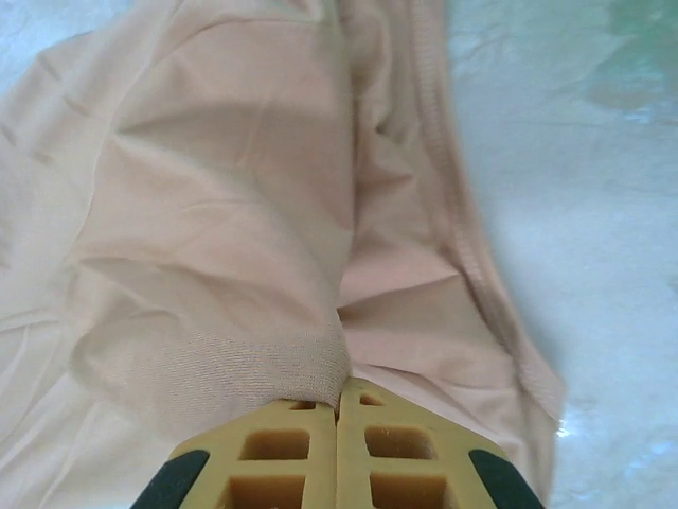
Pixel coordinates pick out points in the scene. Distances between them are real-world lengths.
distance between pixel column 448, row 486 and pixel column 68, row 415	22 centimetres
pixel column 68, row 415 depth estimate	21 centimetres
pixel column 448, row 486 depth from viewpoint	6 centimetres
far object pixel column 462, row 137 vs pixel column 376, row 445	Pixel column 462, row 137
pixel column 593, row 488–pixel column 376, row 445 distance	15 centimetres
depth of pixel column 593, row 488	17 centimetres
depth reading for pixel column 670, row 327	16 centimetres
pixel column 31, row 423 depth	21 centimetres
